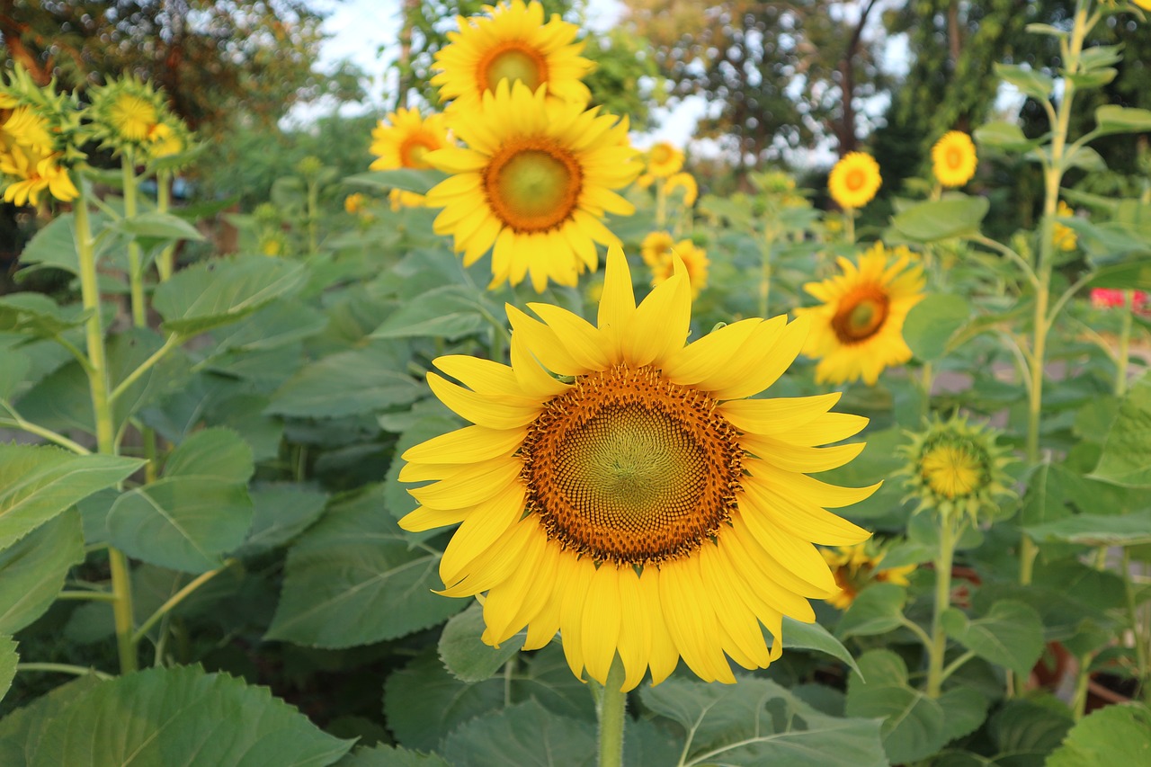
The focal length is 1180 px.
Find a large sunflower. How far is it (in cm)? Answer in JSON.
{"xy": [636, 487], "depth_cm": 62.2}
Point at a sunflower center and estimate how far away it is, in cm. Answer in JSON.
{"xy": [632, 467], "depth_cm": 61.9}
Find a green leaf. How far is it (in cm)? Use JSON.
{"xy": [357, 581], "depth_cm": 90.0}
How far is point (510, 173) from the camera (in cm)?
96.0
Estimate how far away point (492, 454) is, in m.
0.60
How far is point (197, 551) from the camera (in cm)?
79.5
